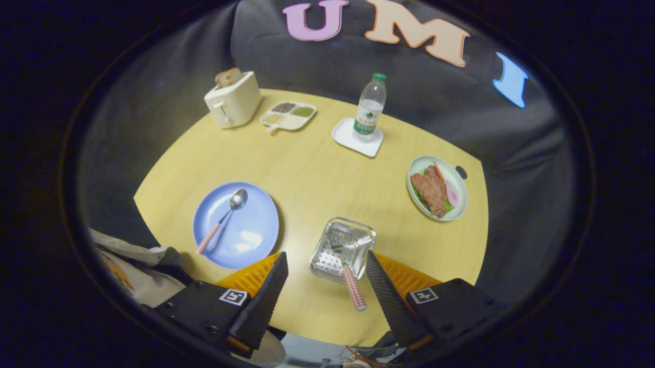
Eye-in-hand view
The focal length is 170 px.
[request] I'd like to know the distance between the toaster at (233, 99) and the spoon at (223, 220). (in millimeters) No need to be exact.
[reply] Around 384 millimetres.
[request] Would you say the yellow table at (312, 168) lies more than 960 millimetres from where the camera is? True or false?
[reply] False.
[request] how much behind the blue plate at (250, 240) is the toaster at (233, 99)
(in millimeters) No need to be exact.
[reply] Around 54 millimetres.
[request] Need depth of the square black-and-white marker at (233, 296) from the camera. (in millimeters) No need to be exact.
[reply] Around 60 millimetres.
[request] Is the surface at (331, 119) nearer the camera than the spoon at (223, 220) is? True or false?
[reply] False.
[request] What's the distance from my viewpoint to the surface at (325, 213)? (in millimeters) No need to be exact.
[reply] Around 347 millimetres.
